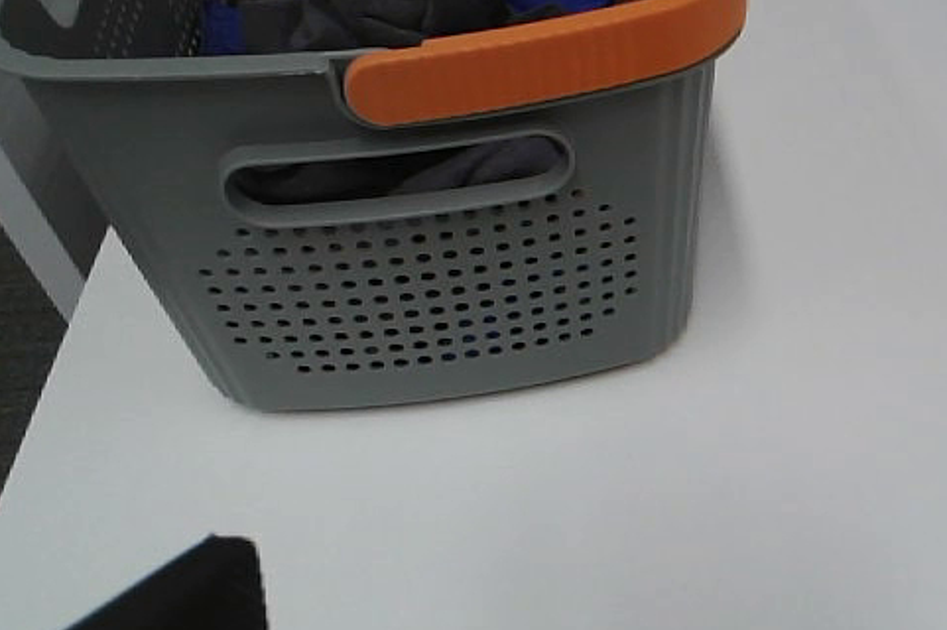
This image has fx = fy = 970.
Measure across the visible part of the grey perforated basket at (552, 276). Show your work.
Physical size ≈ 22.2 cm
Opposite edges: (77, 163), (699, 163)
Apparent size = 699 − 77 = 622 px
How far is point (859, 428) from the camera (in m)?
0.440
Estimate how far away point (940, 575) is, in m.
0.392
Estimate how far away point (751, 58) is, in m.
0.638
